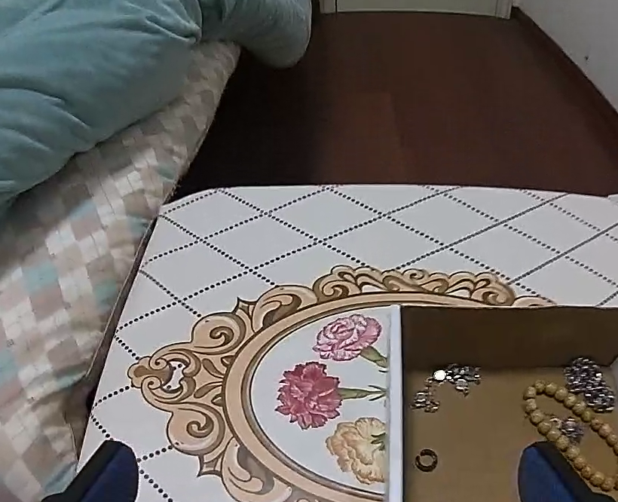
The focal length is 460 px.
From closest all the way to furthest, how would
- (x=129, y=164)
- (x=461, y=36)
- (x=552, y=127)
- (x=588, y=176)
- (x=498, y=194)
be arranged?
1. (x=498, y=194)
2. (x=129, y=164)
3. (x=588, y=176)
4. (x=552, y=127)
5. (x=461, y=36)

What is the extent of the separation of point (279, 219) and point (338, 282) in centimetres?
8.9

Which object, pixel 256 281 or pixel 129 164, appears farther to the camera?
pixel 129 164

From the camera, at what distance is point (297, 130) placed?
4.253 feet

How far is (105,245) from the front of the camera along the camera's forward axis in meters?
0.399

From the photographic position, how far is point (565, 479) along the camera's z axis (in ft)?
0.264

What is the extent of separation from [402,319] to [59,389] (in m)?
0.266

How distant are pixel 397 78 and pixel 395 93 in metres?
0.116

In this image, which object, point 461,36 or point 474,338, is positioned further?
point 461,36

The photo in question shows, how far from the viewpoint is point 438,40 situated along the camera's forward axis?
1718 mm

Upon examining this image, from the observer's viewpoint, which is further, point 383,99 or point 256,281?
point 383,99

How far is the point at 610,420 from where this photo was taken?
0.252 meters

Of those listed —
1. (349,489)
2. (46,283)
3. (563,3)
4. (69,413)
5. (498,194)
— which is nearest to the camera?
(349,489)

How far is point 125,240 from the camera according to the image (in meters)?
0.416

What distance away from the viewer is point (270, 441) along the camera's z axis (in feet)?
0.899

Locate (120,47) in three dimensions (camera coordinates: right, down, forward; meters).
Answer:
(-0.195, -0.216, 0.423)

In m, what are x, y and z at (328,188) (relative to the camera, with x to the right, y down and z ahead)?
(0.018, -0.058, 0.432)

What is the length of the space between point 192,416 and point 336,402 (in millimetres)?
98

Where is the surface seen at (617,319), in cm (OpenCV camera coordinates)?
(19.3, 3.7, 24.1)

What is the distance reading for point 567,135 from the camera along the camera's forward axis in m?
1.234

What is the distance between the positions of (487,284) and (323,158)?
0.903 m

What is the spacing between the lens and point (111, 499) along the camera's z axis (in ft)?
0.291

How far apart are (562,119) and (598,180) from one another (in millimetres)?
306
